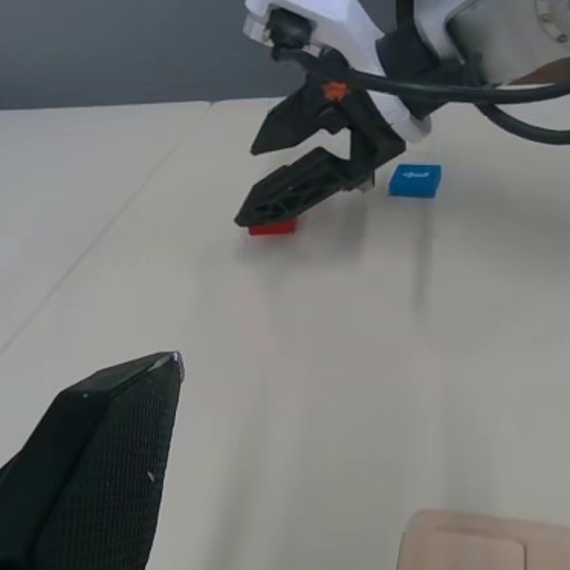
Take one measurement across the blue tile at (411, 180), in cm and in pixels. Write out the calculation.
True size ≈ 3.3 cm
Opposite edges: (390, 180), (439, 182)
Size in pixels = √((439 − 390)² + (182 − 180)²) = 49 px
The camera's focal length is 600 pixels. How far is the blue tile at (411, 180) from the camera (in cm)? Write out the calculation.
Depth = focal length × true size ÷ size in pixels = 600 × 3.3 ÷ 49 = 40.4 cm
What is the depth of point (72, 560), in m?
0.064
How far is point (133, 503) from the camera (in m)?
0.080
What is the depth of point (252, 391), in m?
0.298
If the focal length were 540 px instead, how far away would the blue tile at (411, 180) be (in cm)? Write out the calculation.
Depth = focal length × true size ÷ size in pixels = 540 × 3.3 ÷ 49 = 36.4 cm
